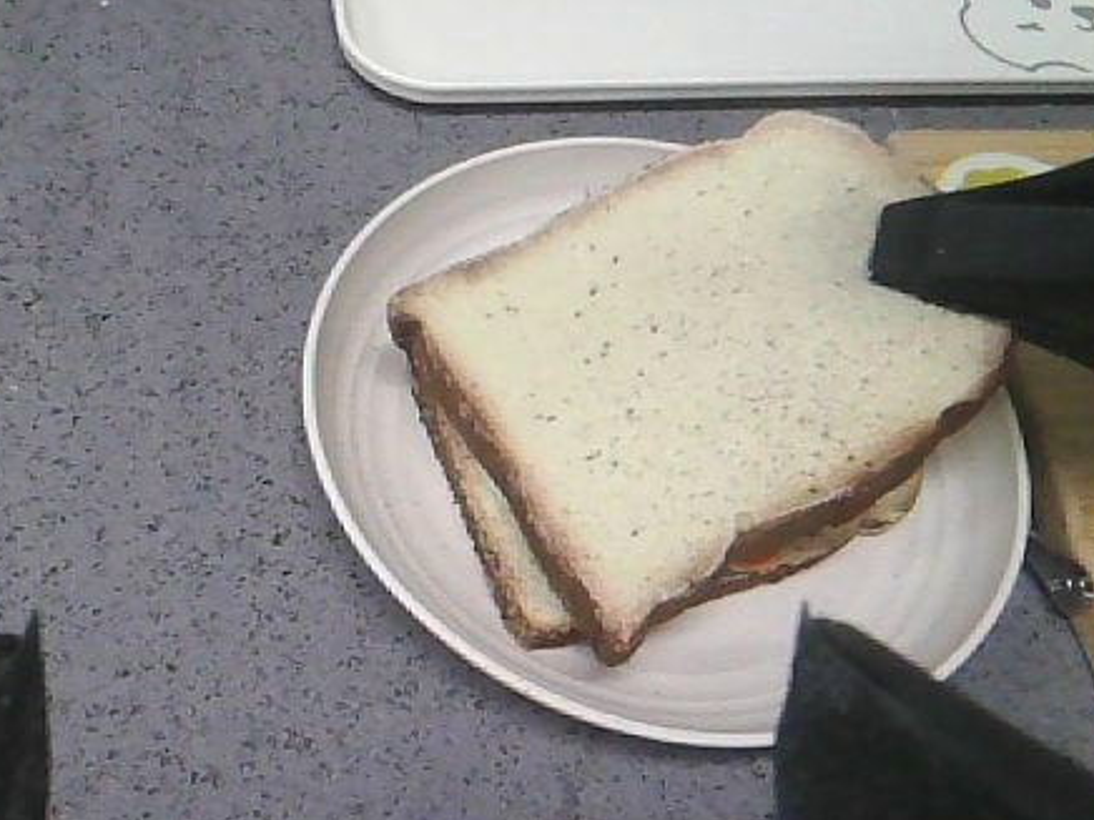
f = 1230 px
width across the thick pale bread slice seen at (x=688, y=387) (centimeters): 11.5
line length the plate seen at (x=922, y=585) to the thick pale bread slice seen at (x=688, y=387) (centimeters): 8.8
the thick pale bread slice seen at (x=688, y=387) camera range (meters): 0.313
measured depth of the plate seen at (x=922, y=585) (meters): 0.333
